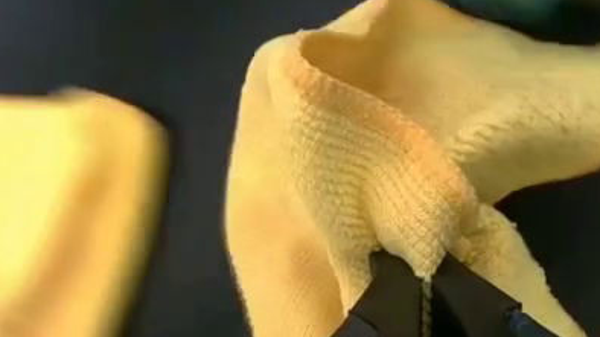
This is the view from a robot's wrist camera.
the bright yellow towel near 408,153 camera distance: 101 mm
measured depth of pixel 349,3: 231 mm
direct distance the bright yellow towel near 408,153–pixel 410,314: 39 mm
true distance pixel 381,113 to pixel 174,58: 178 mm
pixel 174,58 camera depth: 257 mm
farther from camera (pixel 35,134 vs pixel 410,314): pixel 35,134
